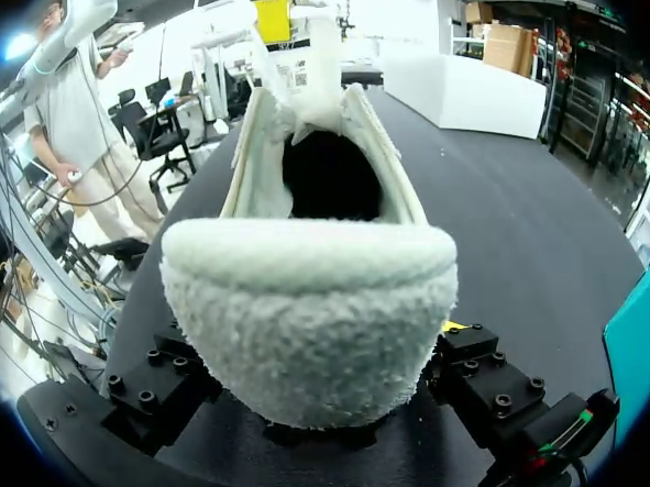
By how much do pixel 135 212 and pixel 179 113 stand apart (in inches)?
63.21

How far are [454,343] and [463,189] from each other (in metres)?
0.203

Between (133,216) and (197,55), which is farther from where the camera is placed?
(197,55)

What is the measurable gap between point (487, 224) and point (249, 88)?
4384mm

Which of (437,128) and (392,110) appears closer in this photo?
(437,128)

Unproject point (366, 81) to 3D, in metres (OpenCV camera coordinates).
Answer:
(0.274, -1.055, 1.241)

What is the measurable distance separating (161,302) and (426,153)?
337 millimetres

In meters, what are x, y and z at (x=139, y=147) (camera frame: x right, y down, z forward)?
(-1.756, -0.866, 1.527)

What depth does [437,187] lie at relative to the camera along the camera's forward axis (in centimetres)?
21.7

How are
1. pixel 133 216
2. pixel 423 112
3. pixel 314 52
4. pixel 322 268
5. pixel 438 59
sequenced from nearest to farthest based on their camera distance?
pixel 322 268 < pixel 314 52 < pixel 438 59 < pixel 423 112 < pixel 133 216

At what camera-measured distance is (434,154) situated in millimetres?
271

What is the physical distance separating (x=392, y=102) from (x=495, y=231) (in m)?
0.458

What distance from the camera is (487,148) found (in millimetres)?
290

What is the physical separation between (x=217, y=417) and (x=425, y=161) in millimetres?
318

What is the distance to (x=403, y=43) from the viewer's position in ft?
8.785

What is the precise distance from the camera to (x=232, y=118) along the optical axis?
2.070 m

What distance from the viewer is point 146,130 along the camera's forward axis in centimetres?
140.3

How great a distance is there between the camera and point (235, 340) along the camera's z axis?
4.1cm

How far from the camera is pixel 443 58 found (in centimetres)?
25.4

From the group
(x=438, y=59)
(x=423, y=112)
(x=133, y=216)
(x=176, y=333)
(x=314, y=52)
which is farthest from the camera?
(x=133, y=216)

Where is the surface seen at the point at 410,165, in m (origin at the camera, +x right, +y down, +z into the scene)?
(0.102, -0.091, 0.251)

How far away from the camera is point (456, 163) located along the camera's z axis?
25.3 centimetres
